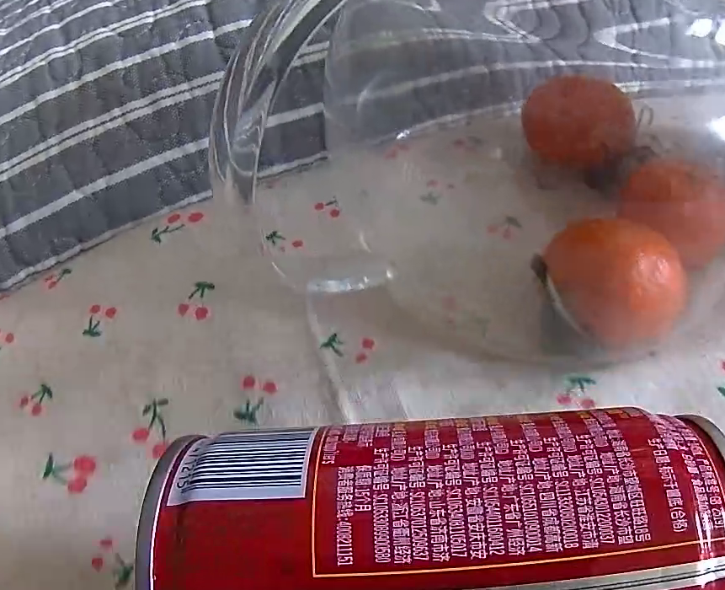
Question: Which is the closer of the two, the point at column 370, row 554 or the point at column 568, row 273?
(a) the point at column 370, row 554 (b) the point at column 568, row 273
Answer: a

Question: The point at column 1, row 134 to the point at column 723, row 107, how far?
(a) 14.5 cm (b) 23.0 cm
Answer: b

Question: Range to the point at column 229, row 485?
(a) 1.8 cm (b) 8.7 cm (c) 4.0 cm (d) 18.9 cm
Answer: b

